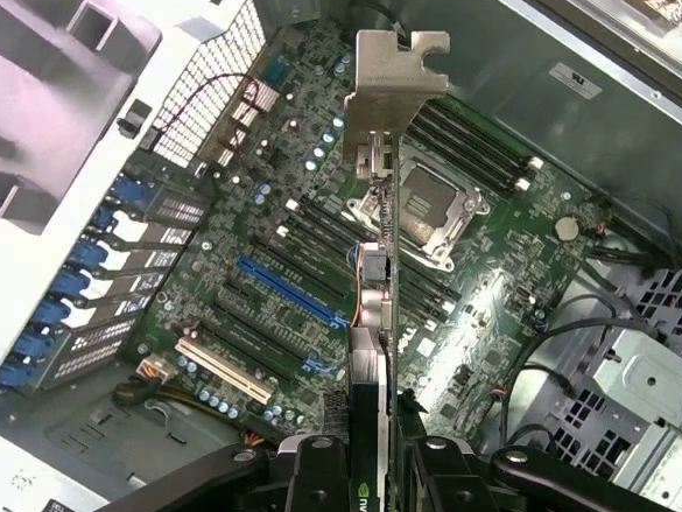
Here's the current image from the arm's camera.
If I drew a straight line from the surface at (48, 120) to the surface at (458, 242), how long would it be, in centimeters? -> Roughly 36.0 cm.
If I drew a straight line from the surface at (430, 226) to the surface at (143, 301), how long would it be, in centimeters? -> Roughly 23.6 cm.
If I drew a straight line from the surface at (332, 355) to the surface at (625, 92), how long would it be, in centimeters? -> Roughly 26.8 cm.
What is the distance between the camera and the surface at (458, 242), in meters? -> The camera is 0.378 m from the surface at (458, 242).
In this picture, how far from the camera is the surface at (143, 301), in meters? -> Depth: 0.362 m.
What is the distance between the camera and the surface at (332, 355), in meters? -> The camera is 0.377 m from the surface at (332, 355).
